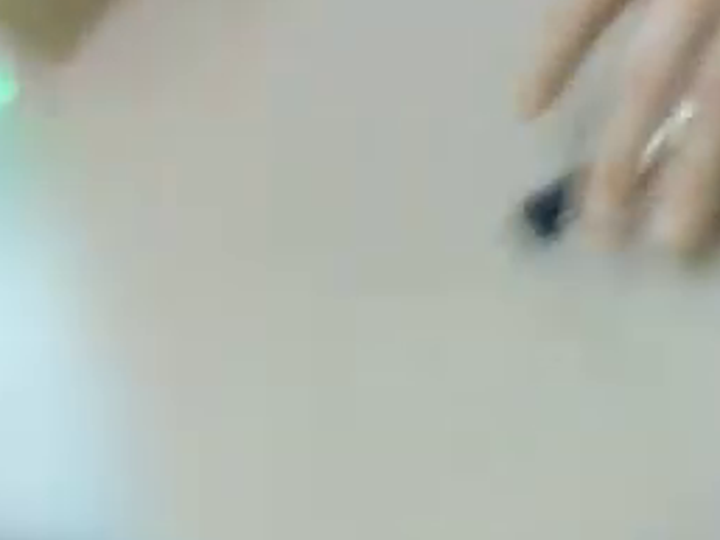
Give me the range from the camera to pixel (567, 216). Tell me briefly.
The camera's distance to pixel (567, 216) comes out to 35.9 cm.

Say the depth of pixel (326, 230). Answer in a sentence.
Relative to the camera, pixel (326, 230) sits at a depth of 42.8 cm.

depth of pixel (362, 519)
Tell me briefly.
Pixel (362, 519) has a depth from the camera of 37.3 cm.

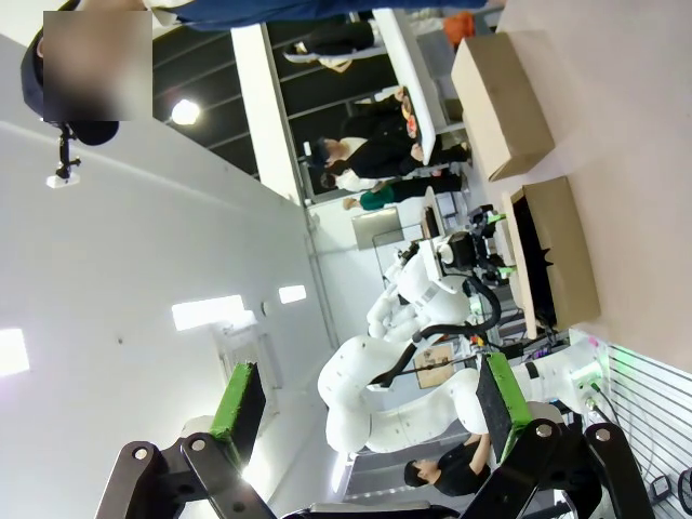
Give me the range from the camera to pixel (176, 340). Tell me briefly.
The camera's distance to pixel (176, 340) comes out to 232.1 cm.

Say the depth of pixel (170, 74). Answer in a sentence.
Relative to the camera, pixel (170, 74) sits at a depth of 535.7 cm.

depth of pixel (180, 141)
Tell me briefly.
Pixel (180, 141) has a depth from the camera of 290.5 cm.

